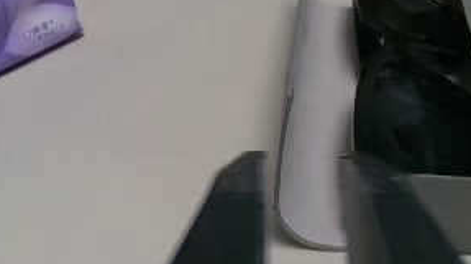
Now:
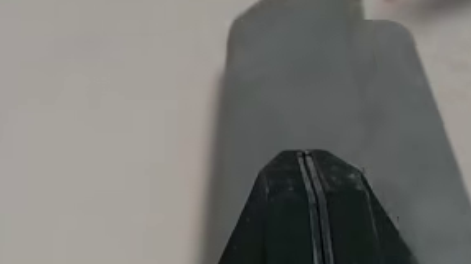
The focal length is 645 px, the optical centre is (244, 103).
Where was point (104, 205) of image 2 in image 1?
[254, 86]
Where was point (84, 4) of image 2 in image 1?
out of view
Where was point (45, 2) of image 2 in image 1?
out of view
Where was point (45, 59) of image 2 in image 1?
out of view
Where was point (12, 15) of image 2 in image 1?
out of view
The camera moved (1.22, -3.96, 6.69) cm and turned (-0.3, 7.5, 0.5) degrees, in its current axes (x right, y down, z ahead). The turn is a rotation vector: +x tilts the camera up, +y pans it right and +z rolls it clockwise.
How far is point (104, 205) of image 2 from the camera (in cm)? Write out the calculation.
Match in image 1: (254, 86)
Lens distortion: small
Corrected for the turn = (254, 86) rotated by (0.3, -7.5, -0.5) degrees = (169, 83)
Disparity in y = 83 - 205 = -122 px
Pixels from centre = 83 - 103 = -20 px
Depth = (focal length * move down - pixels from centre * move ahead) / disparity = (645 * (-3.96) - (-20) * 6.69) / (-122) = (-2554.2 - (-133.8)) / (-122) = -2420.4 / (-122) = 19.8 cm
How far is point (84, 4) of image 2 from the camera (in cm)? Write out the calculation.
Match in image 1: out of view, so can't triangulate
Depth: about 30.2 cm
